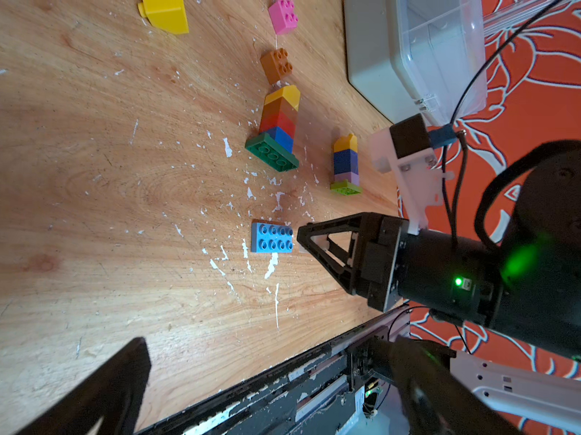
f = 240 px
If the end effector travels 520 millimeters straight along where it's pointed, does it stop short of the lime plate seen at (346, 187)?
Answer:
Nope.
How far are the tips of the gripper jaws from the green plate seen at (272, 152)? (in mm)
Answer:
219
Measure the sideways offset of the lime plate seen at (346, 187) from the jaws. (in mm)
Answer:
right by 134
